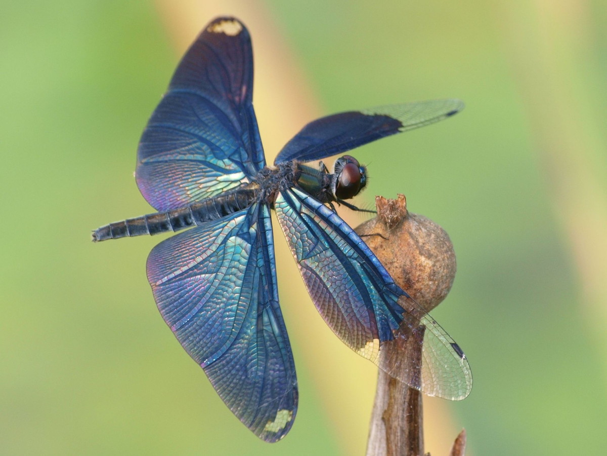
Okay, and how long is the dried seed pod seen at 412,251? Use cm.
1.3
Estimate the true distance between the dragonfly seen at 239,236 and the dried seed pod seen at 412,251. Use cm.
2.5
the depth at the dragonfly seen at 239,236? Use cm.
11.1
